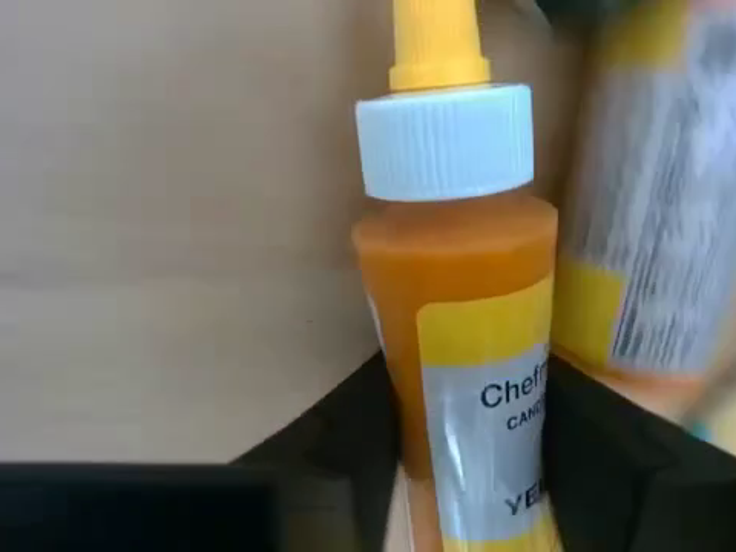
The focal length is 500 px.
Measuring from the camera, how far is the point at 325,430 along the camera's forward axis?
0.068 meters

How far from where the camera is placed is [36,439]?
0.271 feet

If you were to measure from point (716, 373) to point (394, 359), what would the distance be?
10.4cm

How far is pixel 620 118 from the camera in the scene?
0.087 meters

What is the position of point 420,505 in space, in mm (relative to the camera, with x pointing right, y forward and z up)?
(9, 84, -39)

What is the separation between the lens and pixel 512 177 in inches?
2.64

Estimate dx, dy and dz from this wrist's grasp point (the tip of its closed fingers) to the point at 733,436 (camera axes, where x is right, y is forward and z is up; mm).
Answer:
(80, 19, -24)

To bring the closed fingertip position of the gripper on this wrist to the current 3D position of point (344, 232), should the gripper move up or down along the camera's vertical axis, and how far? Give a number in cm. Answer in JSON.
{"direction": "up", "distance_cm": 2.8}

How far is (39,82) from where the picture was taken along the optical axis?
6.8cm

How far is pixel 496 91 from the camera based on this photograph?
6.4 cm

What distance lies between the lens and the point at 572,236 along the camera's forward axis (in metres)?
0.097

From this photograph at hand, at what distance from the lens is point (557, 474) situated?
81 millimetres

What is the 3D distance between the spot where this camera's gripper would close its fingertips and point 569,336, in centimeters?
2.4

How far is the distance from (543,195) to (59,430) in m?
0.094

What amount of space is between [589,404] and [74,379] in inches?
3.16

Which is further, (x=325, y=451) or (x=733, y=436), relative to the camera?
(x=733, y=436)

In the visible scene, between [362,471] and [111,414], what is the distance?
46 mm

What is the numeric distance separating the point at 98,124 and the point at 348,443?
55 mm

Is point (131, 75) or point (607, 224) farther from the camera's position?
point (607, 224)

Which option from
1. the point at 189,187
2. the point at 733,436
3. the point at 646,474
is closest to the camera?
the point at 646,474

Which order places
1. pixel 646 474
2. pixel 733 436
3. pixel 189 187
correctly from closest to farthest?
pixel 646 474 → pixel 189 187 → pixel 733 436

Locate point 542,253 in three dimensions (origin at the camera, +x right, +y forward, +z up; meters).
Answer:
(0.025, 0.070, 0.003)

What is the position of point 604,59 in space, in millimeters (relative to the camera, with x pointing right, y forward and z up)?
(44, 88, 40)

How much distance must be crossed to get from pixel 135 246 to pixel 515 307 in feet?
0.187

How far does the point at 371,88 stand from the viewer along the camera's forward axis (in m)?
0.079

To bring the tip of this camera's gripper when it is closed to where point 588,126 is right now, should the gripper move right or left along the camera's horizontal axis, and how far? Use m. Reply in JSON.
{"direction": "right", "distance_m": 0.021}
